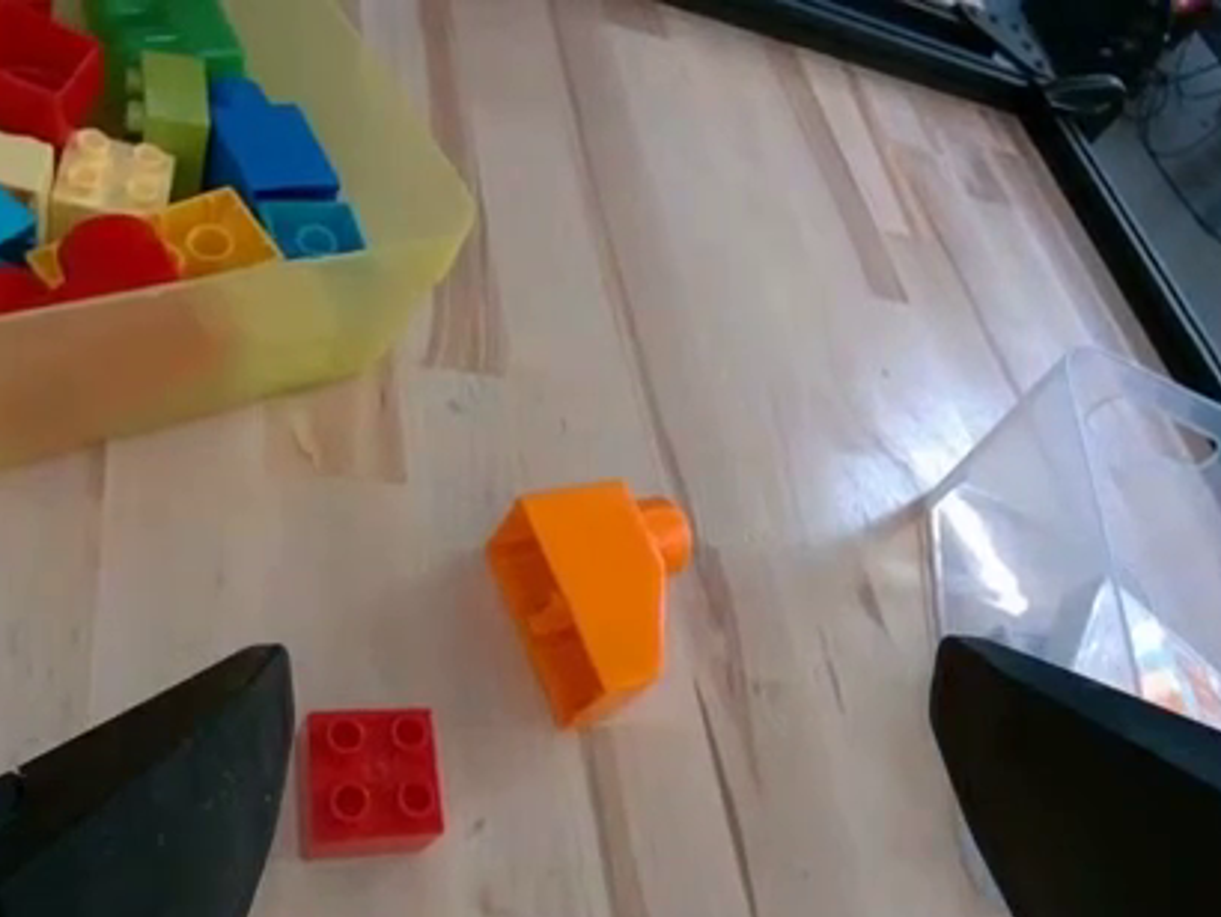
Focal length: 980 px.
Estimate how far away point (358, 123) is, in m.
0.310
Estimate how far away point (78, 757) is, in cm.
7.8
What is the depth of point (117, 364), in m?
0.246
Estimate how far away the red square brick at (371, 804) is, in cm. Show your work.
True span ≈ 3.5 cm
Opposite edges: (367, 711), (374, 857)
Span in the image = √((374 − 367)² + (857 − 711)²) = 146 px
Depth = focal length × true span / span in the image = 980 × 3.5 / 146 = 23.5 cm
